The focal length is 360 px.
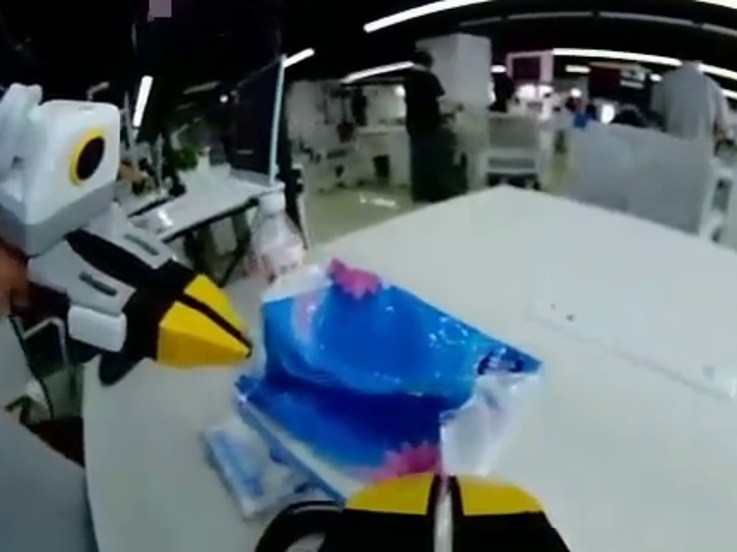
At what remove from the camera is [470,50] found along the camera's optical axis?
435.9 centimetres

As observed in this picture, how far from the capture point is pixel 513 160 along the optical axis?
2625 mm

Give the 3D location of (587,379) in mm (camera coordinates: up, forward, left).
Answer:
(-105, 316, -224)

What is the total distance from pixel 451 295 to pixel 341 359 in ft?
1.17

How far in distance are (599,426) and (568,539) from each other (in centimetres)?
12.1

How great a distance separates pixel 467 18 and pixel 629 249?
5.47m

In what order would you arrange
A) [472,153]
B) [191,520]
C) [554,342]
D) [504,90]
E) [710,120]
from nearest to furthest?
1. [191,520]
2. [554,342]
3. [710,120]
4. [504,90]
5. [472,153]

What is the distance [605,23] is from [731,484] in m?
5.86

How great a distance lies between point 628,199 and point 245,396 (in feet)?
3.96

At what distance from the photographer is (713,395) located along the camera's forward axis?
0.24m

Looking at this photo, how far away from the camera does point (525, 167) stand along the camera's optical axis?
258.6 cm

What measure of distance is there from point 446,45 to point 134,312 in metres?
5.53

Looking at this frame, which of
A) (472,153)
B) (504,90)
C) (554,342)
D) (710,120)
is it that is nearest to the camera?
(554,342)

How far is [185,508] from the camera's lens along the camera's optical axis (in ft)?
0.81

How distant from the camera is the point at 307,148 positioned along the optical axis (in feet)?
16.22

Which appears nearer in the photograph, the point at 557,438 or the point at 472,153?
the point at 557,438

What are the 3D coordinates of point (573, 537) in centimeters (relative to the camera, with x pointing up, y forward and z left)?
(-18.5, 17.7, -13.7)

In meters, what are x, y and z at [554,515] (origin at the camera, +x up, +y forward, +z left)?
(-0.176, 0.199, -0.130)

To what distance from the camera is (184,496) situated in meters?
0.26

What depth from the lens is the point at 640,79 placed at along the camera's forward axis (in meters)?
2.12

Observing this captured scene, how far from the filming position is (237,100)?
82.5 cm

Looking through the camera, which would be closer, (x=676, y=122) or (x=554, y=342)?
(x=554, y=342)

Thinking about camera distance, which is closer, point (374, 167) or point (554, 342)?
point (554, 342)
